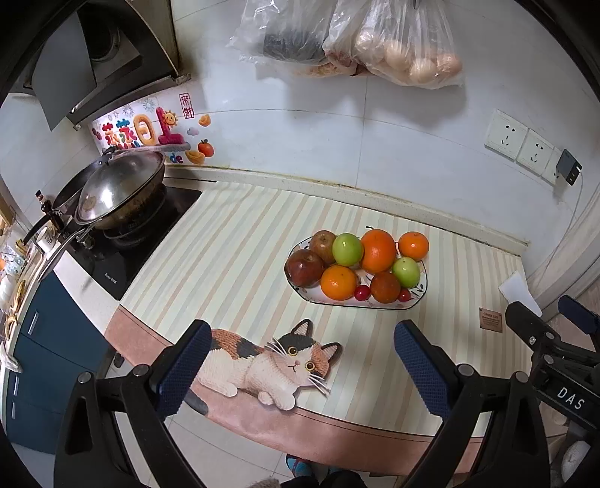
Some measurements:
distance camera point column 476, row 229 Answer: 47.4 cm.
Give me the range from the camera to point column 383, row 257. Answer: 39.2 cm.
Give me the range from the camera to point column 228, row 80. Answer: 40.5 cm.
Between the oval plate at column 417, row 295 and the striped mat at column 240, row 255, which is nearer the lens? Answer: The oval plate.
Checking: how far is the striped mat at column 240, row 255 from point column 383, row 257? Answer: 29.8 cm.
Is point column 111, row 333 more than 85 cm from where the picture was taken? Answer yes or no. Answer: No.
